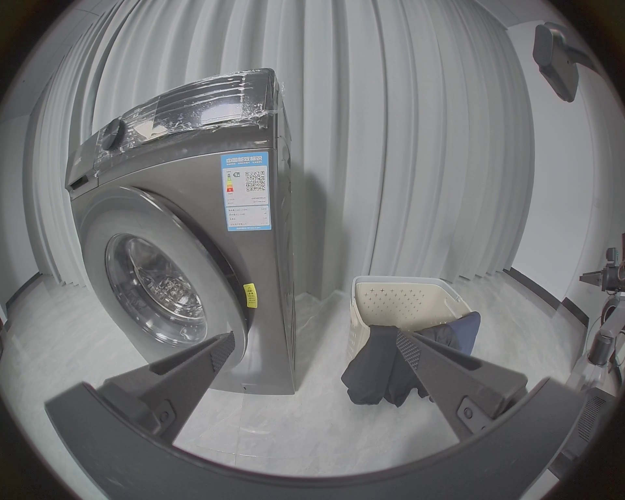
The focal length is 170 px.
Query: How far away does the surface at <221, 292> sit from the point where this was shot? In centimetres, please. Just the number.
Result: 23.1
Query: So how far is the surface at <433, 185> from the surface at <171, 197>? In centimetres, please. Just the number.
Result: 107.4
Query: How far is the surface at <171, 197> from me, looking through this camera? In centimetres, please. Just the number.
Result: 21.0
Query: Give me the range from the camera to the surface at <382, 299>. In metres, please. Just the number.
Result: 0.618
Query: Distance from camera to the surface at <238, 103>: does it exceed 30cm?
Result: no
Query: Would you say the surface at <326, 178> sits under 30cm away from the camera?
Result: no
